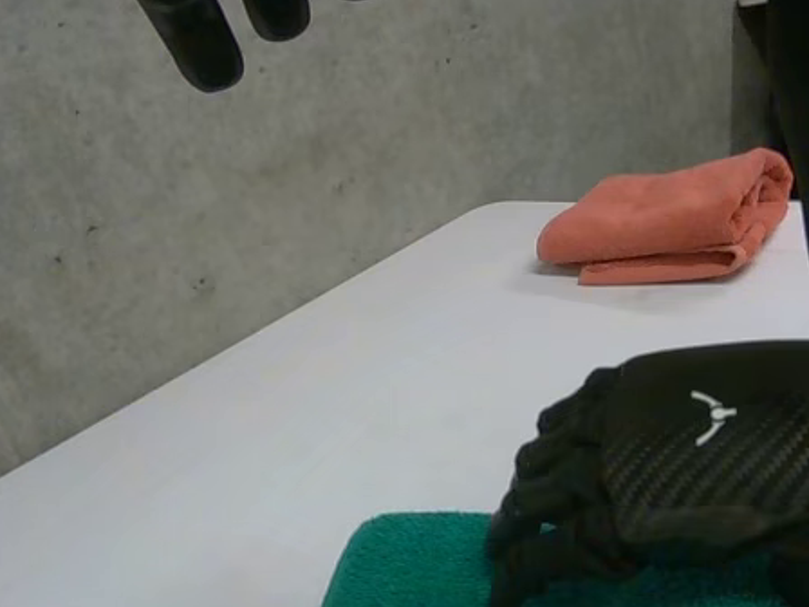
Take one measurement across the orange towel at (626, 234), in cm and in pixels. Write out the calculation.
True size ≈ 24.6 cm
Endpoints: (539, 251), (785, 203)
Size in pixels = √((785 − 539)² + (251 − 203)²) = 251 px
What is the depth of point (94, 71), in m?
0.64
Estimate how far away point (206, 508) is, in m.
0.48
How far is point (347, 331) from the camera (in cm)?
71.0
